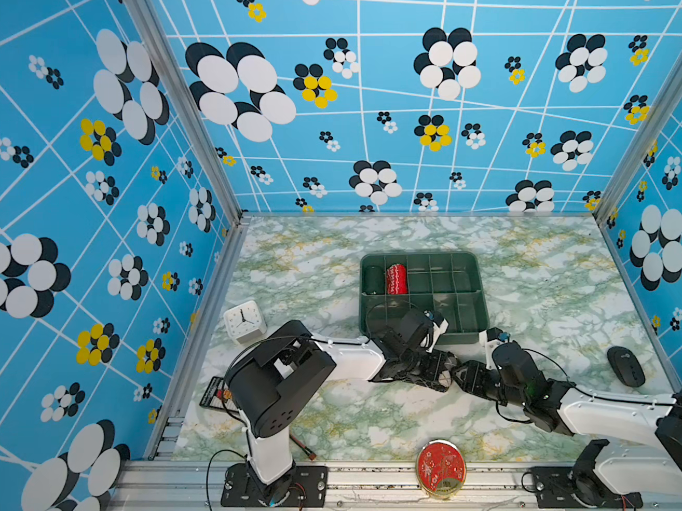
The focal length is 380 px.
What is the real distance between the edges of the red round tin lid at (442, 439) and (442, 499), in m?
0.10
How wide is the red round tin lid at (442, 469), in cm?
9.7
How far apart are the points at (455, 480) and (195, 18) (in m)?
1.09
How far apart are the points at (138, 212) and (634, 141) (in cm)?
124.2
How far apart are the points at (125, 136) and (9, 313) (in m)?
0.39
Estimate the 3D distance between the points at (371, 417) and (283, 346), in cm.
42.0
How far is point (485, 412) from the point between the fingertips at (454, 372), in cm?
10.6
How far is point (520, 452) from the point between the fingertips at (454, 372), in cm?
20.3
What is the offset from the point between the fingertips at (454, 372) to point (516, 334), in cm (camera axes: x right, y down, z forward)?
17.1, -6.5, 9.2
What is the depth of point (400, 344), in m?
0.73
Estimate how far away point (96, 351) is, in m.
0.70
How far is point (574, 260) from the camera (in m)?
1.11
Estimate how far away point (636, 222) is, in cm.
108.5
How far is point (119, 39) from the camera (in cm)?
75.1
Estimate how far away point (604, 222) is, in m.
1.24
